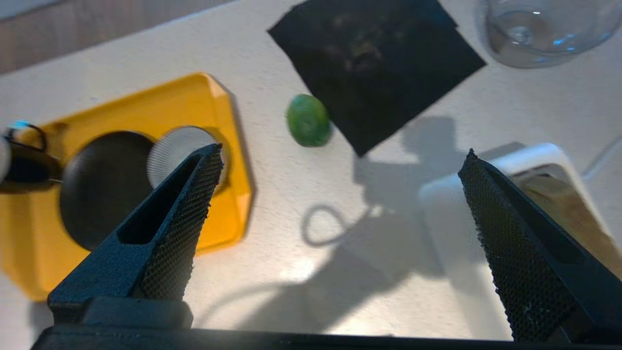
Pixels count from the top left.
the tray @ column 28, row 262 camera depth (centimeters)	51.4
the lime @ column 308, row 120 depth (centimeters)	44.0
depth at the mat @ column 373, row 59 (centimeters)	48.8
